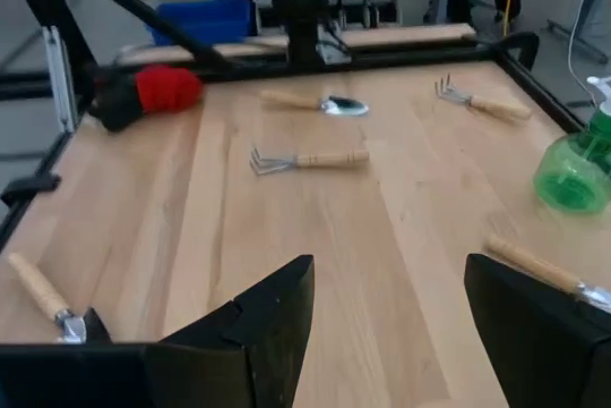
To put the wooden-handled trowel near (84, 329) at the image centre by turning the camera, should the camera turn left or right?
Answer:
Left
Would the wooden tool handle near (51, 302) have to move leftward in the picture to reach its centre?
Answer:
No
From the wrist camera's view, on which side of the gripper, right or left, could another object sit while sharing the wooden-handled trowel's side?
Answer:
Left
